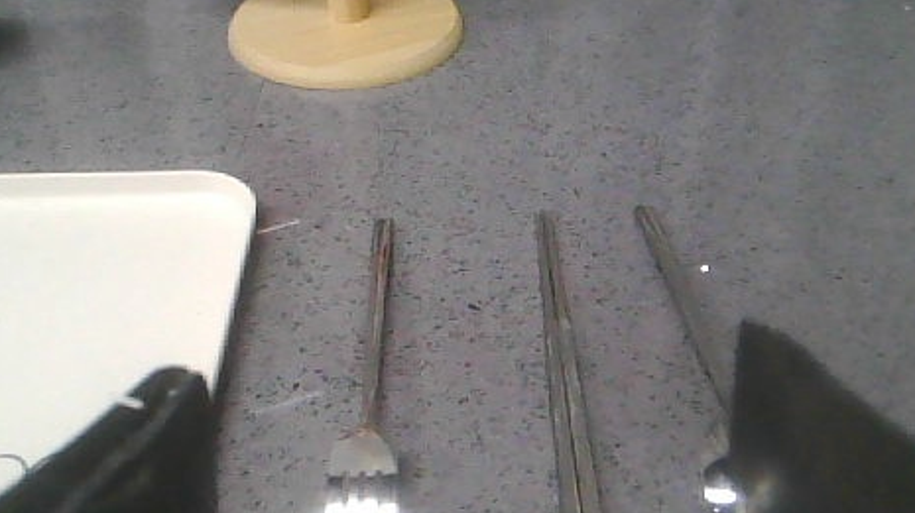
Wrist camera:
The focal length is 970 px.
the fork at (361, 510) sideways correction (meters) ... left by 0.037
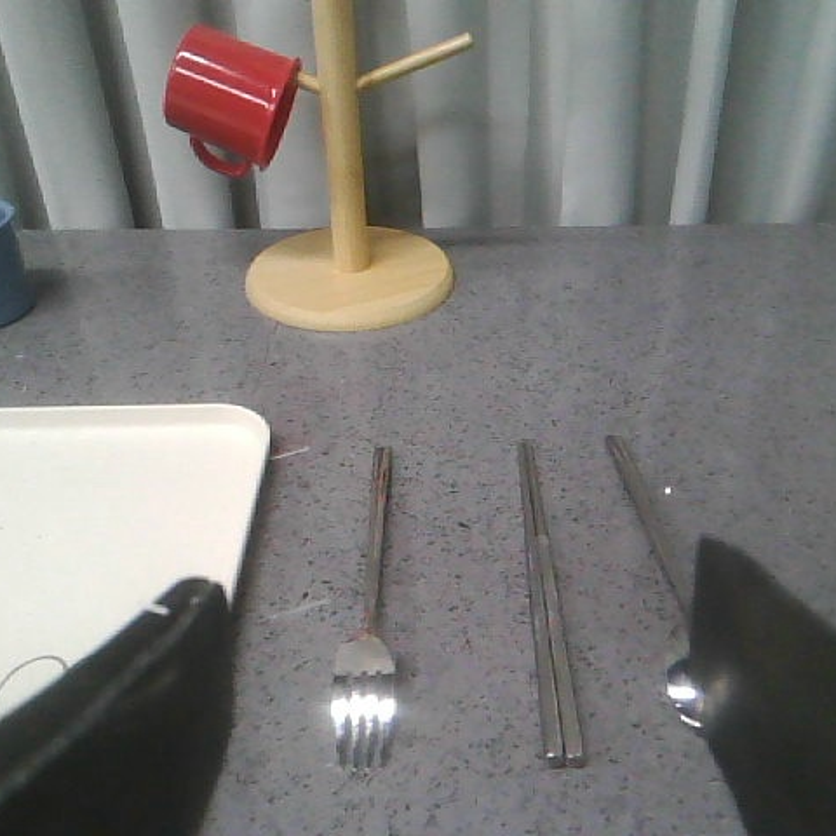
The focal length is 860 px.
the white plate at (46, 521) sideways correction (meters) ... left by 0.199
